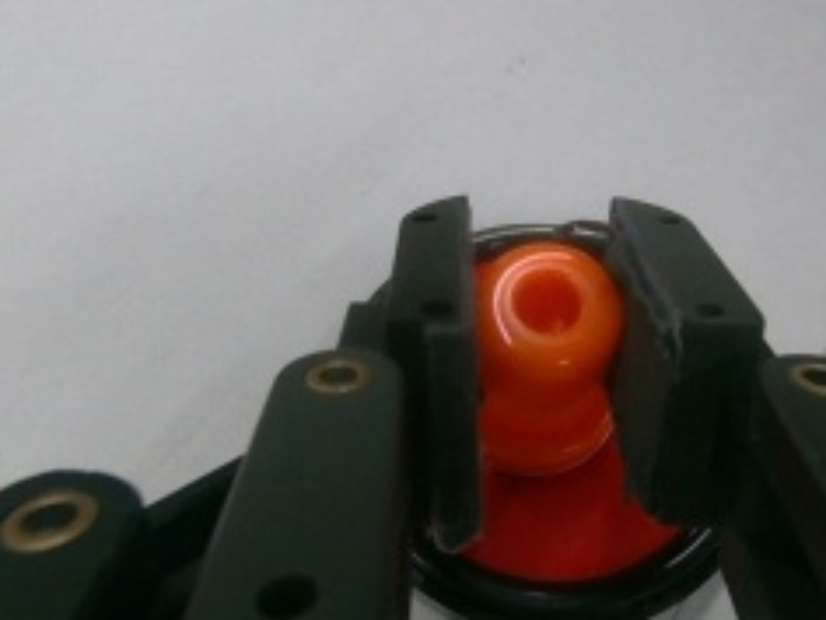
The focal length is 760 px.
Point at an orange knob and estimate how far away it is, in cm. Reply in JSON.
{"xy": [544, 288], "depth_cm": 10.0}
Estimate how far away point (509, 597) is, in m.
0.101
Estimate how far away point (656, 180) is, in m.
0.155
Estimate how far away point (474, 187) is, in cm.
15.2
